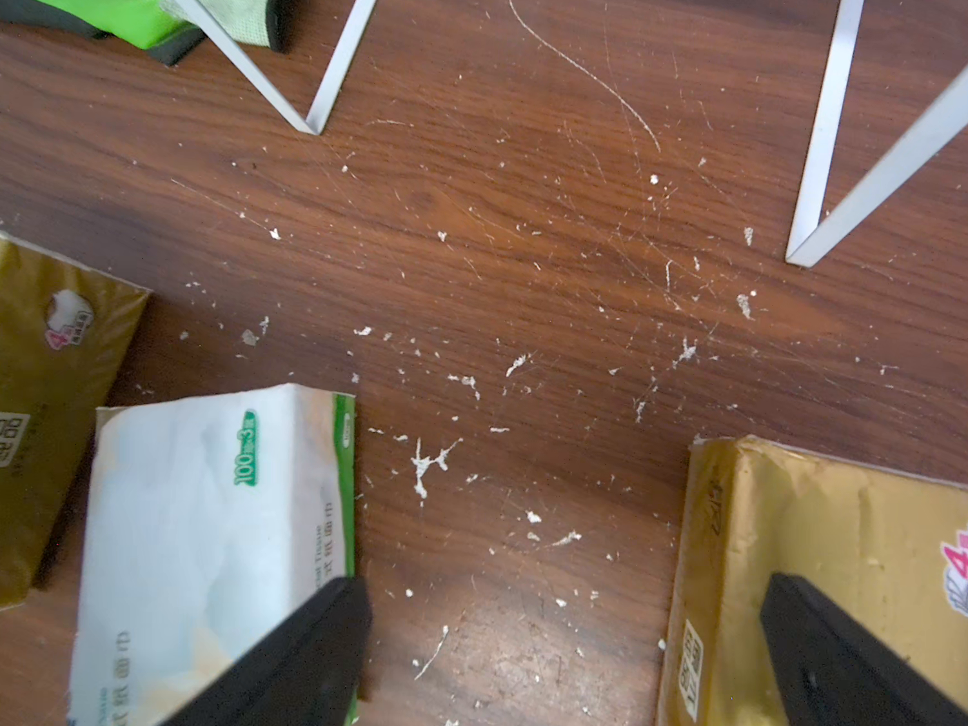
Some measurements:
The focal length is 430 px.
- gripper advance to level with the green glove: 27.2 centimetres
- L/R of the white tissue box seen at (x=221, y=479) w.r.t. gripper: left
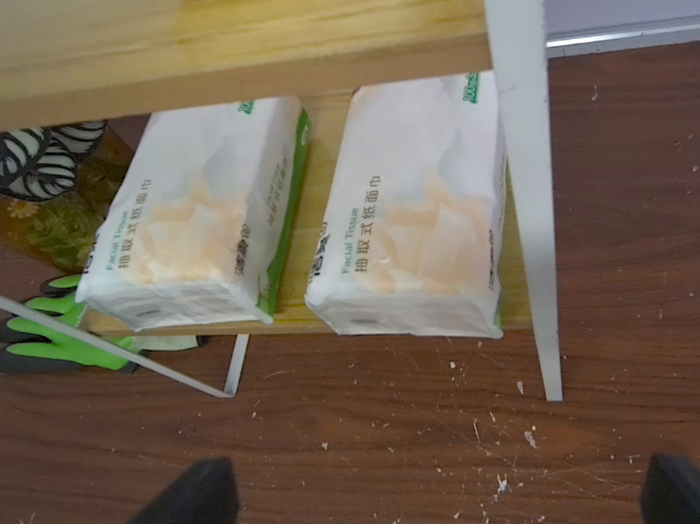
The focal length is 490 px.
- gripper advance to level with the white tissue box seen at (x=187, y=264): 14.7 centimetres
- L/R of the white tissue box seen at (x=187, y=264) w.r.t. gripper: left
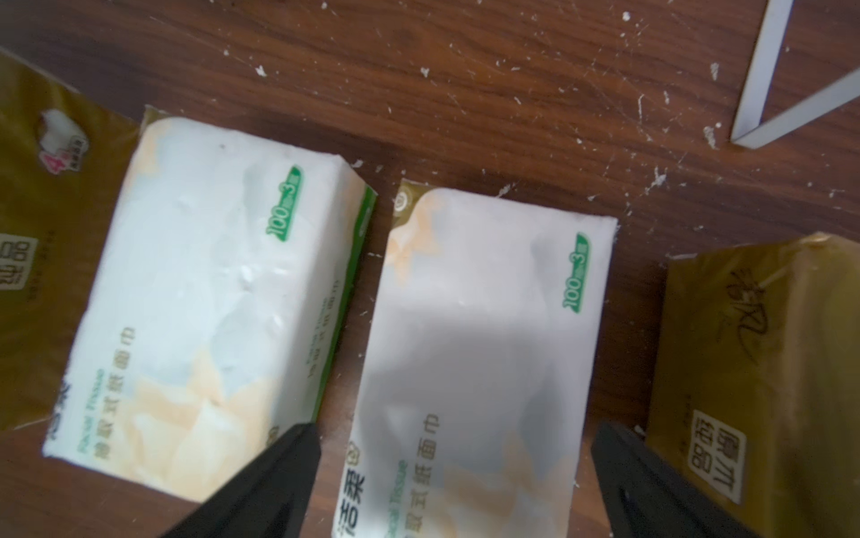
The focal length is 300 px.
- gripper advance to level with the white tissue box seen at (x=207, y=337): 2.9 centimetres
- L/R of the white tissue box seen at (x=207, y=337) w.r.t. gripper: left
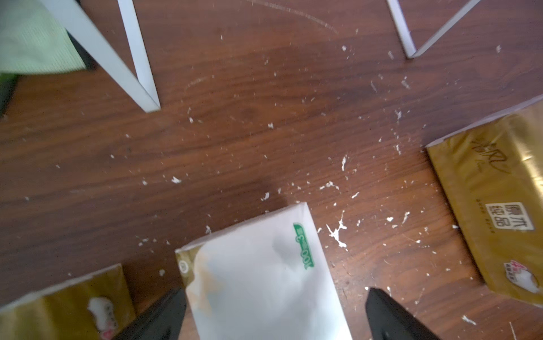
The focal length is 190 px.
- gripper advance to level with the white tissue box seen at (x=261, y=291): 0.5 centimetres
